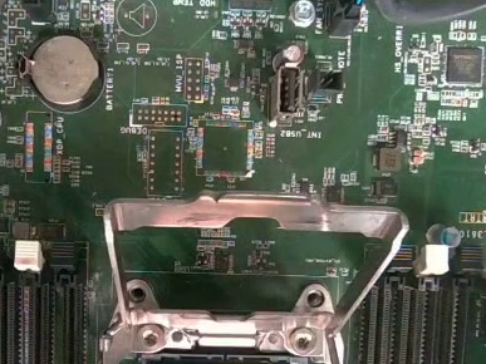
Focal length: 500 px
Q: Swinging the camera to the right, is the chip at (464, 59) lost from view later or earlier than the middle of the current shot?
1) earlier
2) later
A: 2
Q: Would the motherboard at (103, 91) be on the right or left hand side of a person facing the camera head-on?
1) left
2) right
A: 2
